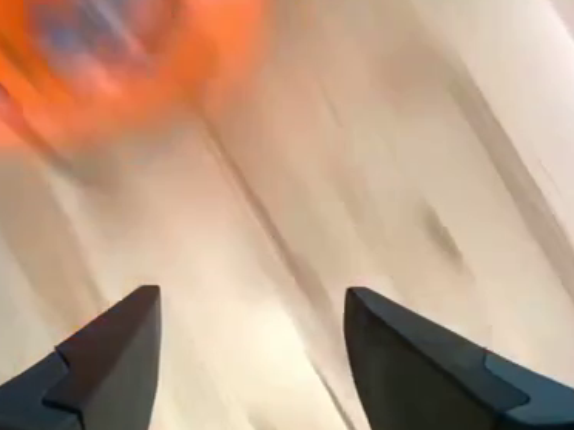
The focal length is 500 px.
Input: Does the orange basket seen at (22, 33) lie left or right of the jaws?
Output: Left
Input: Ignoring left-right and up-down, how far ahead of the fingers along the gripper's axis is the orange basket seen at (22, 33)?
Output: About 16.8 centimetres
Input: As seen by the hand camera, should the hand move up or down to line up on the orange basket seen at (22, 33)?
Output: Up
